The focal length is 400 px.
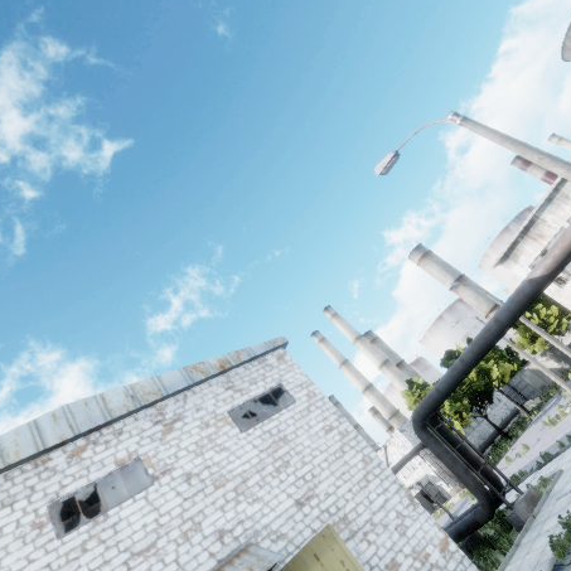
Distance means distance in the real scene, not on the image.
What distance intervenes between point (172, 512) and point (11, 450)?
5.26m

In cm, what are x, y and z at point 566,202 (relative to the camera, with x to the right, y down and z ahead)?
(1924, -575, 2879)

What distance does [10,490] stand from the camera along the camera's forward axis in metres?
11.6

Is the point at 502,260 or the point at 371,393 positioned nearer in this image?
the point at 502,260

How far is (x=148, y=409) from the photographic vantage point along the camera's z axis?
1481 centimetres

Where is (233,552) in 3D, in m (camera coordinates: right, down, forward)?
(-1.60, 7.98, 12.29)

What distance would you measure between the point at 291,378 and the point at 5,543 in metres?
11.0

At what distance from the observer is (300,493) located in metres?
14.3

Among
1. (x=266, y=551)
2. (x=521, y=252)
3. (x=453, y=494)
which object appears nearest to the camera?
(x=266, y=551)

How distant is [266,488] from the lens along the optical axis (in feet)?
46.0

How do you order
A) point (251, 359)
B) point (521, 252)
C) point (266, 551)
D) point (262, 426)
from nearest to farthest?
1. point (266, 551)
2. point (262, 426)
3. point (251, 359)
4. point (521, 252)

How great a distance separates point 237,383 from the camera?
55.4ft

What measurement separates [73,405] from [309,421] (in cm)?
886

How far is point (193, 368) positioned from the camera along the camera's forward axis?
53.8 feet

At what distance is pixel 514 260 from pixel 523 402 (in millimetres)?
29003

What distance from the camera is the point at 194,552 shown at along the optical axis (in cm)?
1196

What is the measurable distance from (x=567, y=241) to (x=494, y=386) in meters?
38.4

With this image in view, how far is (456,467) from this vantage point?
17431 mm

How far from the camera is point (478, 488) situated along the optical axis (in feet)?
55.6

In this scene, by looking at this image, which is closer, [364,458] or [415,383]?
[364,458]

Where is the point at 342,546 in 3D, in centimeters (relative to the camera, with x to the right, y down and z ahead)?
(150, 713, 1142)

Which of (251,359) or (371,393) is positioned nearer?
(251,359)

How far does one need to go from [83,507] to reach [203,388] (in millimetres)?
6588
